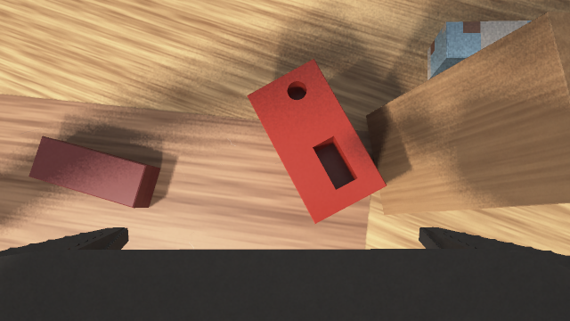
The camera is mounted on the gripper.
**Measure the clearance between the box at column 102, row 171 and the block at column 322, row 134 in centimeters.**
9.8

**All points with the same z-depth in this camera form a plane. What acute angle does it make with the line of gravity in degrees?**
81

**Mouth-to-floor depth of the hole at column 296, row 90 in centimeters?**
1.7

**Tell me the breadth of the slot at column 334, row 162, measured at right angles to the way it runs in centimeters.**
1.4

